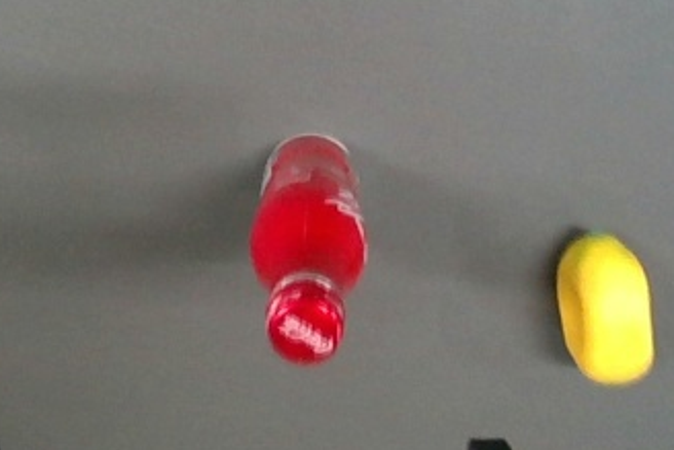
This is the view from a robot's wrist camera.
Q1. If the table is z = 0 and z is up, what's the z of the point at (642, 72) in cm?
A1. 0.0

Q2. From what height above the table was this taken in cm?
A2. 42.8

